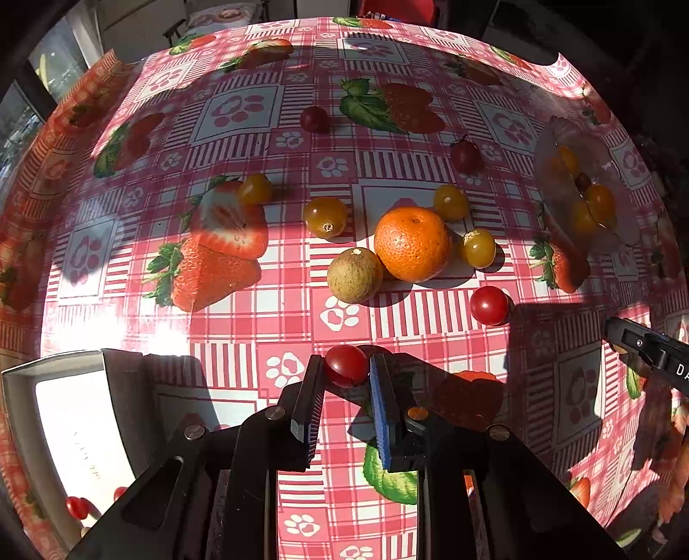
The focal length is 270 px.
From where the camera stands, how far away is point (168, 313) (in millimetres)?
130

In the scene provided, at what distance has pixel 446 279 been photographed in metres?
0.144

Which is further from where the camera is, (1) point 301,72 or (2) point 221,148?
(1) point 301,72

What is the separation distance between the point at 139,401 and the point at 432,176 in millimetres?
227

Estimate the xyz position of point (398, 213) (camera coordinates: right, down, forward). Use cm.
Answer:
(2.4, -3.8, 12.1)

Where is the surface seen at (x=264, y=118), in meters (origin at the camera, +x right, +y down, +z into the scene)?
(-0.064, -0.135, 0.166)

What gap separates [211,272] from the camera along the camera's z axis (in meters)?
0.136

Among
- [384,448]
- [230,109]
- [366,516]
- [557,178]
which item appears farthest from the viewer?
[230,109]

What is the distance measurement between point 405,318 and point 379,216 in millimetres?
61

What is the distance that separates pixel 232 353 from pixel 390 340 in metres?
0.083

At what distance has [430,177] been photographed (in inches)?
6.34

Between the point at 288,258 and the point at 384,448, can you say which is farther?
the point at 288,258

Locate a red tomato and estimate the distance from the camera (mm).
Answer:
(346, 365), 114 mm

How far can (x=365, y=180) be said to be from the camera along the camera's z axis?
15.6cm

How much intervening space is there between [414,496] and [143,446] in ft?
0.494

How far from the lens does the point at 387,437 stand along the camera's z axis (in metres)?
0.067

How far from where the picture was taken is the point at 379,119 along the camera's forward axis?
0.172 metres

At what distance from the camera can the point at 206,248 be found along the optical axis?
0.139 meters
